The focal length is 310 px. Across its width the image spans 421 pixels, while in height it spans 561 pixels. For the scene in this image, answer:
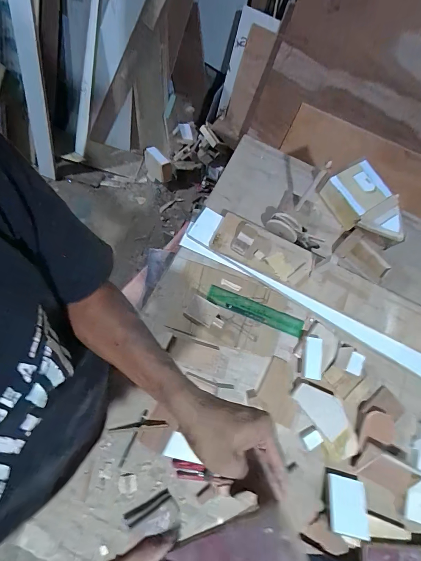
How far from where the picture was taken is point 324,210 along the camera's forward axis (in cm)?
86.5

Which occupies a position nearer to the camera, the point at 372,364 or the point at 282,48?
the point at 372,364

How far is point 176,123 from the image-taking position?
56.78 inches

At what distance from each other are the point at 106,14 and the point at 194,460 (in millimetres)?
1429

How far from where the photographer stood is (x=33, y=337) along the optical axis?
0.248m

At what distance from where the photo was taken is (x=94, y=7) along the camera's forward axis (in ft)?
3.727

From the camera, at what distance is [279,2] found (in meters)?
1.017

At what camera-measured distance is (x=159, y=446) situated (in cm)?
65.3

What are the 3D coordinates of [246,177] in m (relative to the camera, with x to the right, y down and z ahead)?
(0.103, -0.295, 0.888)

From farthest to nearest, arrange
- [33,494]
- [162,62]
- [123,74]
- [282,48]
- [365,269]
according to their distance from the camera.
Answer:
1. [123,74]
2. [162,62]
3. [282,48]
4. [365,269]
5. [33,494]

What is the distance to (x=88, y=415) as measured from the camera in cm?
40.9

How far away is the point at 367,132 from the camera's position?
121.1 centimetres

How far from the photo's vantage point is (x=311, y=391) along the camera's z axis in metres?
0.721

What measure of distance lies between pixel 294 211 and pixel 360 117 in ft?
1.952

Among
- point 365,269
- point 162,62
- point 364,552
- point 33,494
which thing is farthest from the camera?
point 162,62

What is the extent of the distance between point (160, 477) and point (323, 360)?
1.450ft

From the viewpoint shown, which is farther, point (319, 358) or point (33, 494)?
point (319, 358)

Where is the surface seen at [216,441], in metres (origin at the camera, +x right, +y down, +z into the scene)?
(0.006, 0.157, 0.305)

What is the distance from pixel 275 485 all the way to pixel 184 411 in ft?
0.415

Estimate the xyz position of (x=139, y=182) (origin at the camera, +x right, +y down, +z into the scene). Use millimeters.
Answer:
(-352, -492, 1558)

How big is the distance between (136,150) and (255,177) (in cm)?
88.1

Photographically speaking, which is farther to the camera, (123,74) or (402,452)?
(123,74)

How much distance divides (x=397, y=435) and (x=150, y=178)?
4.631ft
